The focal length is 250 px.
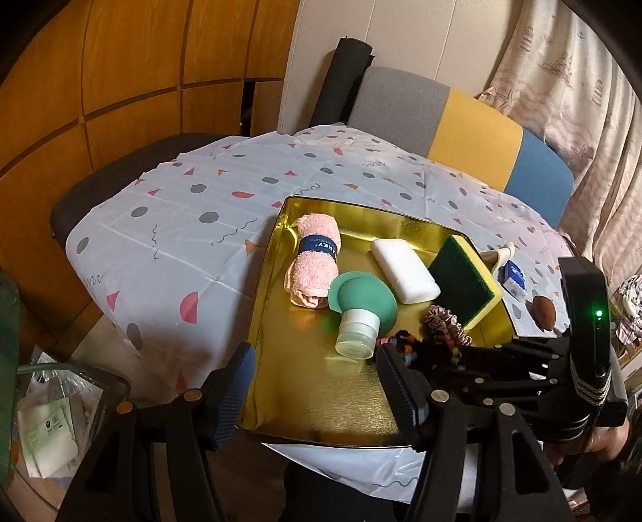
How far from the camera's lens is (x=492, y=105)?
733 millimetres

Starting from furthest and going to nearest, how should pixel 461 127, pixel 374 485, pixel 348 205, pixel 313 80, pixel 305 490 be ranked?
pixel 313 80 > pixel 461 127 > pixel 348 205 > pixel 305 490 > pixel 374 485

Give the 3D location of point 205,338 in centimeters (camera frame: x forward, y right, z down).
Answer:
(21.1, -10.3, 5.4)

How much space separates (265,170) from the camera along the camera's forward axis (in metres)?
0.452

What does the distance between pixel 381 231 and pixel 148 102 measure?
80.1 cm

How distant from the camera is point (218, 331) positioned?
0.218 meters

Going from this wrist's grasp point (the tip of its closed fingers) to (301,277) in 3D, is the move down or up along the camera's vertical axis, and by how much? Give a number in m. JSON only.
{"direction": "up", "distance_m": 0.038}

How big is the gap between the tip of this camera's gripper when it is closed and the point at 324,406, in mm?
90

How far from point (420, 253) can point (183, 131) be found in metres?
0.905

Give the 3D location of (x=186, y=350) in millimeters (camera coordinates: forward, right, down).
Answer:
(203, -121, 66)

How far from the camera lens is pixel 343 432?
0.568 feet

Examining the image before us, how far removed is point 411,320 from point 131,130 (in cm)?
86.6

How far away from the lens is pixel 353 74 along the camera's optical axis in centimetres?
83.9

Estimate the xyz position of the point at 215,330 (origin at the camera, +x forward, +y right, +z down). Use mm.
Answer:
(218, -95, 47)

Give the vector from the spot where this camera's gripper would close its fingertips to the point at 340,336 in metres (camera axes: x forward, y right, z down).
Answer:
(0.077, 0.022, 0.013)

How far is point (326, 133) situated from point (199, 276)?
0.724 m

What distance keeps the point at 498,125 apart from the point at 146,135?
1.343 meters

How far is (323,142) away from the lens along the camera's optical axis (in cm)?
64.3

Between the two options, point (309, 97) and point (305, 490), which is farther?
point (309, 97)

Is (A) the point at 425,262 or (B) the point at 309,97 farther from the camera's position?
(B) the point at 309,97

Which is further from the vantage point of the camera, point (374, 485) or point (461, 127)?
point (461, 127)

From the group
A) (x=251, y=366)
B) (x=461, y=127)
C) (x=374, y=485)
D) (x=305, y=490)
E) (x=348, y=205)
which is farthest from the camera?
(x=461, y=127)

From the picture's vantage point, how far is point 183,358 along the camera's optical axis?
19.9cm

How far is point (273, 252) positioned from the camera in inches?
10.32

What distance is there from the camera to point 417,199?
0.486 m

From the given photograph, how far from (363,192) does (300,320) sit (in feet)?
1.020

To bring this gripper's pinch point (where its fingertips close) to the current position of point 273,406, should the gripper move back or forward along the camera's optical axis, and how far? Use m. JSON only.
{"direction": "forward", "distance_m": 0.050}
